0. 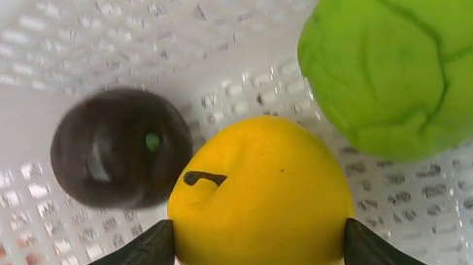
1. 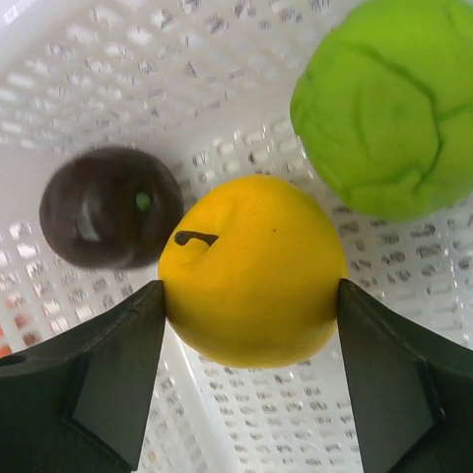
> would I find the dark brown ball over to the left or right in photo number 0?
left
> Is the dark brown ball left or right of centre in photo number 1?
left
